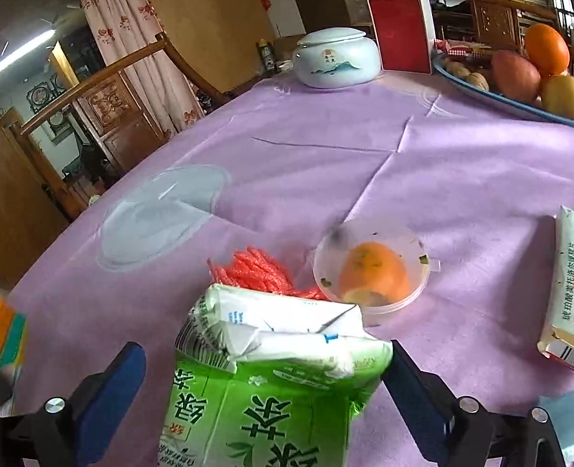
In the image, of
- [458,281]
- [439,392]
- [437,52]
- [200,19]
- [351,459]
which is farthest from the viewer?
[200,19]

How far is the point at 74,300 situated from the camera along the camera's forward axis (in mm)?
205

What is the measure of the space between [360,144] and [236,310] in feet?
0.72

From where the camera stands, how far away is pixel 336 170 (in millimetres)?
239

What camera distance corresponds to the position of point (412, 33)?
0.36 metres

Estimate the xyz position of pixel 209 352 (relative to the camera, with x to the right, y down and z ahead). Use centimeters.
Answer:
(-2.6, 4.0, 9.2)

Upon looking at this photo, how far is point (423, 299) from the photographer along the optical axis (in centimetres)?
14.0

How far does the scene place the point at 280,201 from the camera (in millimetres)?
227

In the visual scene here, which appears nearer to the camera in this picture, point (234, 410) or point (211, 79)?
point (234, 410)

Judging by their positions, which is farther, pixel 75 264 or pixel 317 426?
pixel 75 264

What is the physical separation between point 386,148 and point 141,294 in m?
0.24

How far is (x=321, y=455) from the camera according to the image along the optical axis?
7.7 centimetres

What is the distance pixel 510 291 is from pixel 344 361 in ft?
0.37

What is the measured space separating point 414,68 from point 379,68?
8.5 centimetres

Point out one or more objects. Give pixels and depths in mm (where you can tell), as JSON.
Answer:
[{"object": "crushed green tea carton", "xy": [262, 418], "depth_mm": 88}, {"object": "red mesh net", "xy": [258, 269]}]

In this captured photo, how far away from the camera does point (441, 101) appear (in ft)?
1.00

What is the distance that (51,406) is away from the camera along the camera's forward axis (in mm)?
52

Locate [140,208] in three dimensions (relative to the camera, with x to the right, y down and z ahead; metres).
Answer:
(-0.155, -0.030, 0.284)
